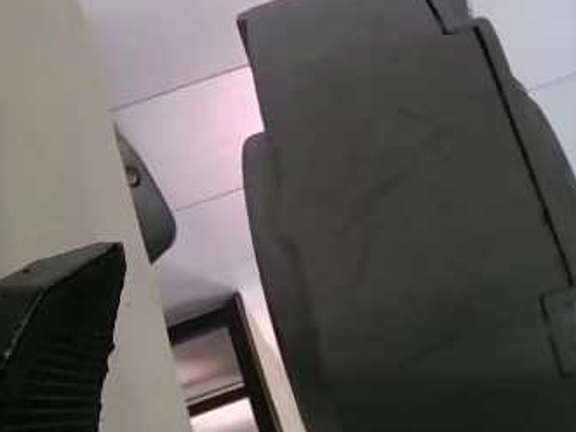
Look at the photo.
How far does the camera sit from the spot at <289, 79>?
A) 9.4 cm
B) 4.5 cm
A
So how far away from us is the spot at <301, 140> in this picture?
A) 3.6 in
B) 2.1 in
A
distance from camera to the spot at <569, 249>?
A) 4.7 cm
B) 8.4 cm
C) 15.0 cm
B
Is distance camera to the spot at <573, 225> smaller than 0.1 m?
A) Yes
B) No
A
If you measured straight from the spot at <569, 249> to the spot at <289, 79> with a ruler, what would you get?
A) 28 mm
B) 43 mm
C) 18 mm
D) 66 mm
B
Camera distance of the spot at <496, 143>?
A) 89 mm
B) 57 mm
A
